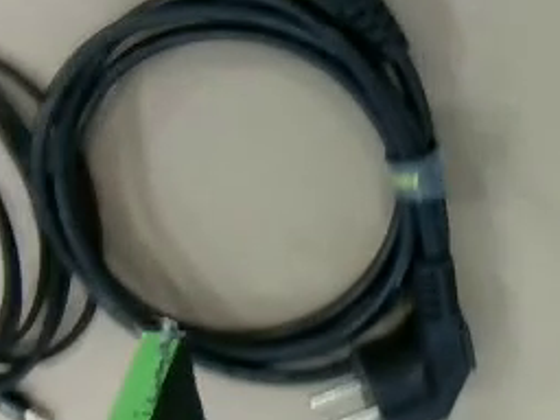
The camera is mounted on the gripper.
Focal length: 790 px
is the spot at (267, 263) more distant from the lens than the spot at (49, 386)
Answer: No
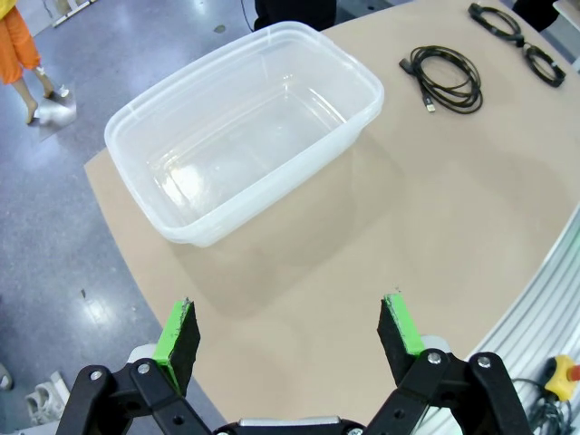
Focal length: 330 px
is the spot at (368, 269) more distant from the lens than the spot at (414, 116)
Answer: No
